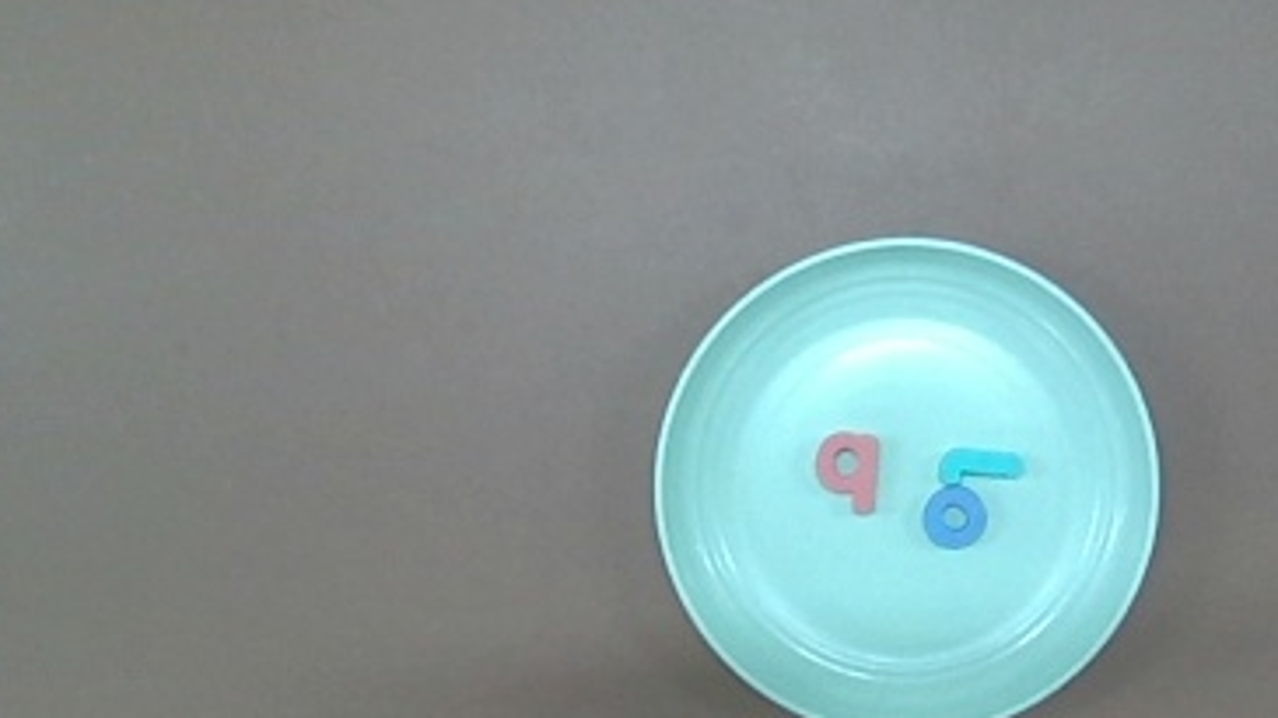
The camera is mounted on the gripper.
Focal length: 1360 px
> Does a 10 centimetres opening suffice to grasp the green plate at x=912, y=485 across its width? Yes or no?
no
